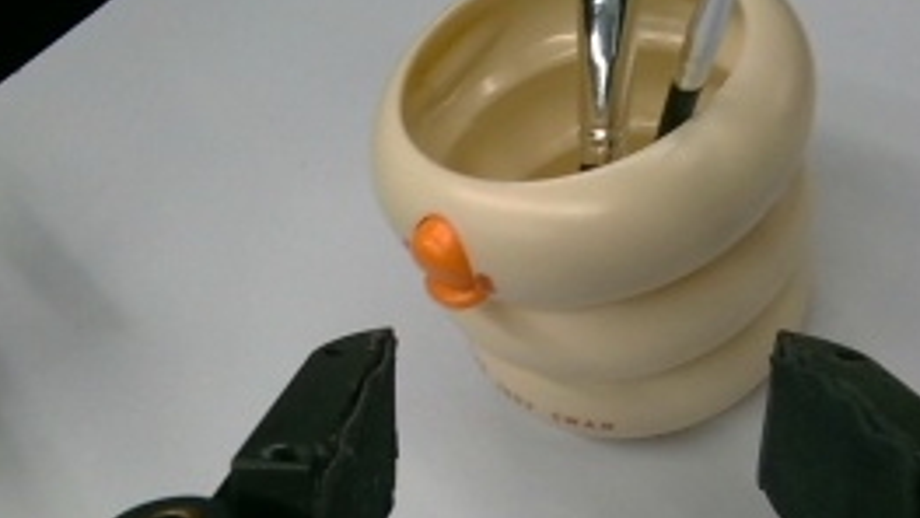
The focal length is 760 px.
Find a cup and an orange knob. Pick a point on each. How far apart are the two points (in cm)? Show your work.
Cup: at (603, 208), depth ≈ 14.5 cm
Orange knob: at (446, 264), depth ≈ 15.6 cm
Gap in the image plane ≈ 3.2 cm
Depth gap = 15.6 − 14.5 = 1.1 cm
Straight-line distance = √(gap in the image plane² + depth gap²) = √(3.2² + 1.1²) = 3.4 cm
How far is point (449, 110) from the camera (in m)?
0.204
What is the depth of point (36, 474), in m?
0.285
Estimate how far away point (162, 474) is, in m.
0.264
